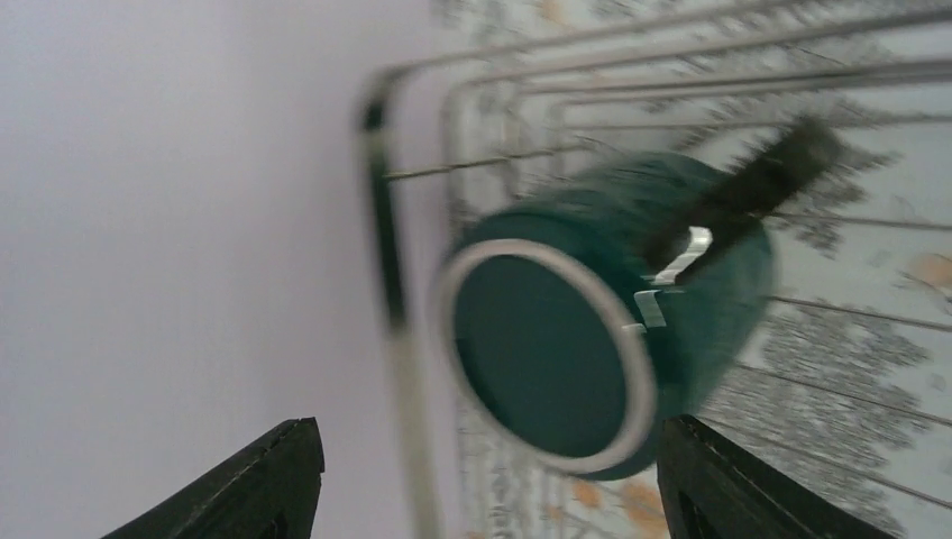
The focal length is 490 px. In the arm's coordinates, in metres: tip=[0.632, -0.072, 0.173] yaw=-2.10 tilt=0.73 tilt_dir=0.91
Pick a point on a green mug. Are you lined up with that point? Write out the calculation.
Green mug: pixel (606, 283)
Going straight down, the gripper lands at: (590, 364)
Gap right in the image ~ 0.004 m
Gap up in the image ~ 0.023 m
Image right, in the arm's axes = (cos(yaw), sin(yaw)) = (cos(-2.10), sin(-2.10)) = (-0.505, -0.863)
Image up, in the arm's axes = (-sin(yaw), cos(yaw)) = (0.863, -0.505)
Move = gap right * image right + gap up * image up = 0.004 * (-0.505, -0.863) + 0.023 * (0.863, -0.505) = (0.018, -0.015) m
Goal = tip + move = (0.632, -0.072) + (0.018, -0.015) = (0.650, -0.087) m
Distance to move = sqrt(0.018**2 + (-0.015)**2) = 0.023 m
Lined up (within 0.02 m)? 0.023 >= 0.02, so no
